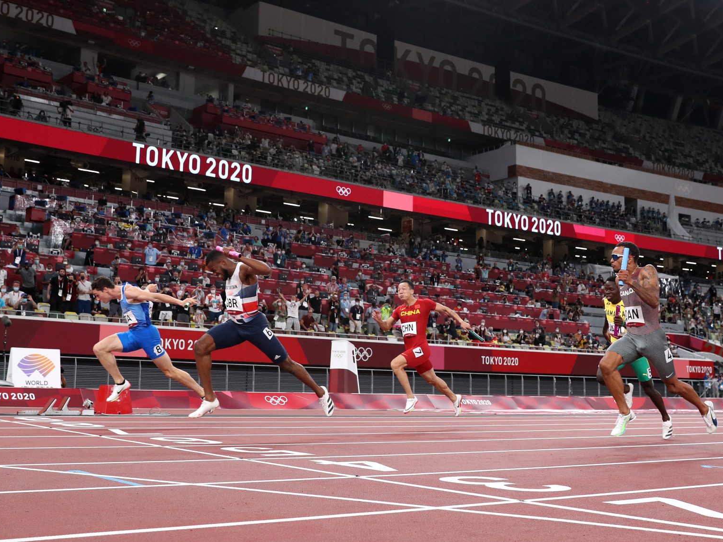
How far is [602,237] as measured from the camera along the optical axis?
51.1m

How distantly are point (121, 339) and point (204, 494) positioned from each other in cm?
811

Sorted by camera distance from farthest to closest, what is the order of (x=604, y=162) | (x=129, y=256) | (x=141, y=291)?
(x=604, y=162) > (x=129, y=256) > (x=141, y=291)

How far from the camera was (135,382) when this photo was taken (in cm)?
2312

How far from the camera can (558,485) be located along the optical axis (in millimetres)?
5686

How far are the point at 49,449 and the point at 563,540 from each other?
5.08 meters

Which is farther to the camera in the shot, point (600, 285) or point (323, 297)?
point (600, 285)

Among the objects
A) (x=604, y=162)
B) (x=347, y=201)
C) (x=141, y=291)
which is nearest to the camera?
(x=141, y=291)

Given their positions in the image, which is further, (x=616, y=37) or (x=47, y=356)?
(x=616, y=37)

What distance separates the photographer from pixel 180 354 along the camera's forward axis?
2391cm

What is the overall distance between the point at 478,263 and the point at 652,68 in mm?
36429

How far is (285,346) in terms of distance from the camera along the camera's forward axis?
2611 centimetres

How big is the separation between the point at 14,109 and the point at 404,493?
33.2 m

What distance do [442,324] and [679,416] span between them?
11.4 metres

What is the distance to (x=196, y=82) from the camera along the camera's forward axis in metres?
47.5

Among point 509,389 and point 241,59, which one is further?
point 241,59

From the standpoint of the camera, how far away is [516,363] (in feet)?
103

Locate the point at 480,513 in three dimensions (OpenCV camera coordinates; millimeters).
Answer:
(640, 1310, 4435)

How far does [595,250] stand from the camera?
5674cm

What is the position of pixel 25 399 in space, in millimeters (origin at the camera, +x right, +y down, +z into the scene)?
(-6067, 2332, 14843)

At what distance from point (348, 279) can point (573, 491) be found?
2806 cm

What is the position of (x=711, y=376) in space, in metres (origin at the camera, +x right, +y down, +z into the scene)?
(16.12, 4.85, 37.87)

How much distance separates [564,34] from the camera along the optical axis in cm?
5802
